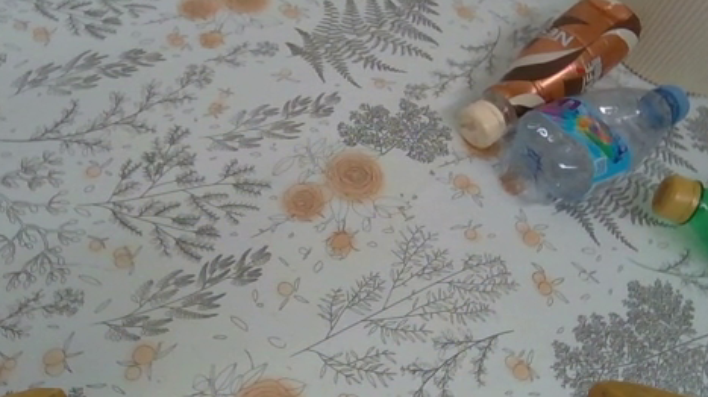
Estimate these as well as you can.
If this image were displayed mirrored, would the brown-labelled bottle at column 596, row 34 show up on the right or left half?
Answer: Left.
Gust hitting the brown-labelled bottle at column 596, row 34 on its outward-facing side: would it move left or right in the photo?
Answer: Left.
